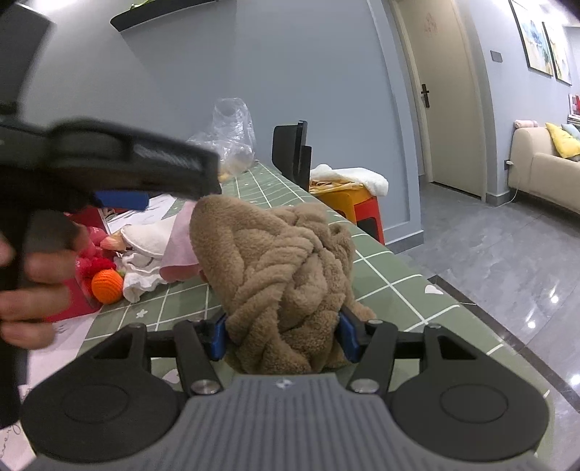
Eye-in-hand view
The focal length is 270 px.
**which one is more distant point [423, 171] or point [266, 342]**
point [423, 171]

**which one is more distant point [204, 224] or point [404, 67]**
point [404, 67]

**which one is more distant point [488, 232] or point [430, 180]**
point [430, 180]

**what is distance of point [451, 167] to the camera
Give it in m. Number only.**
2.20

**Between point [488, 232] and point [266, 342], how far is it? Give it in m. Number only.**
1.98

